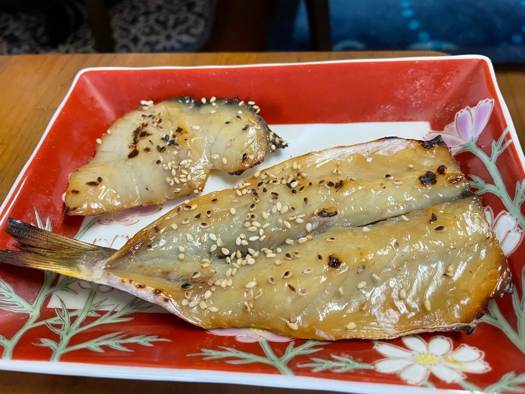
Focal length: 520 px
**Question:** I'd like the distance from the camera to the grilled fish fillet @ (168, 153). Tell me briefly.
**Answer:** The z-distance from the camera to the grilled fish fillet @ (168, 153) is 18.7 cm.

